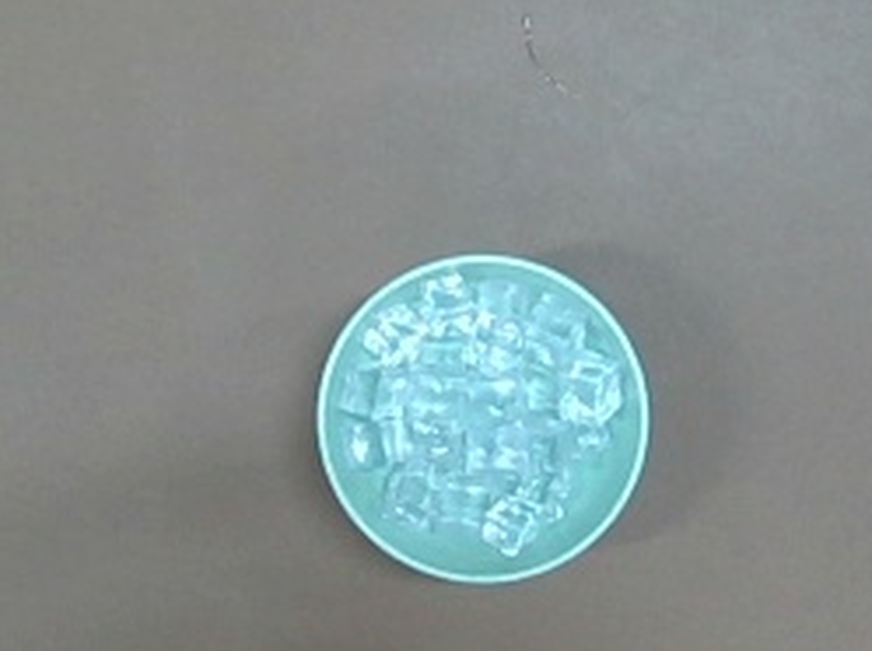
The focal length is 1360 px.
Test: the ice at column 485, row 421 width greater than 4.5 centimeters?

yes

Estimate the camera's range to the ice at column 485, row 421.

57.3 centimeters

